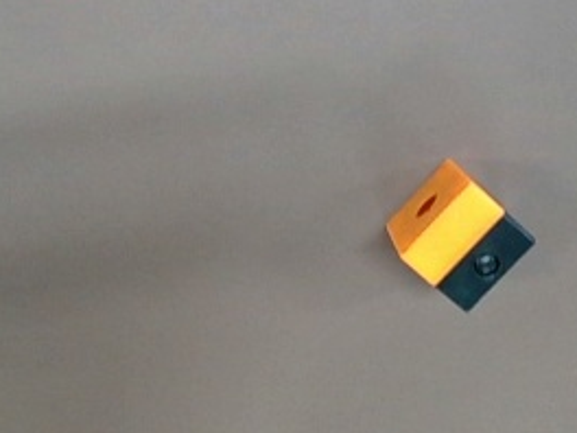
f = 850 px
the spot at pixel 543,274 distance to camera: 672 millimetres
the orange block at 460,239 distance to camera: 581 millimetres
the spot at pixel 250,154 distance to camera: 637 millimetres
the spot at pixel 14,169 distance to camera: 634 millimetres
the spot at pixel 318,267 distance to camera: 665 millimetres
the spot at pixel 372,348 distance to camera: 686 millimetres
